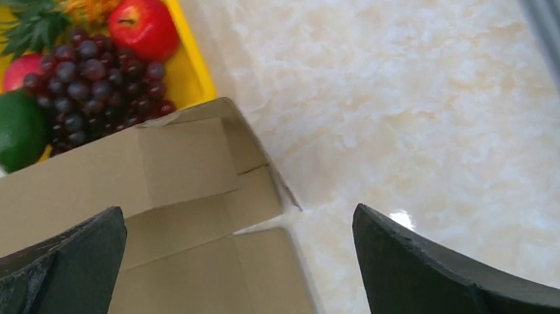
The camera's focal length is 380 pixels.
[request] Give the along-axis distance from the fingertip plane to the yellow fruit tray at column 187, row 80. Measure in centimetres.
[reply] Something like 28.8 centimetres.
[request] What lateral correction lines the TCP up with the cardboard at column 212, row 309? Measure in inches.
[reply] Around 1.4 inches to the left.
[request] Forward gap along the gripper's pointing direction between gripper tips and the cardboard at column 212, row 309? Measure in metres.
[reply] 0.056 metres forward.
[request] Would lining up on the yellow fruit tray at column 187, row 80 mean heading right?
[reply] no
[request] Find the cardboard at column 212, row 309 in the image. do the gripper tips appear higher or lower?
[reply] The gripper tips are higher in the image.
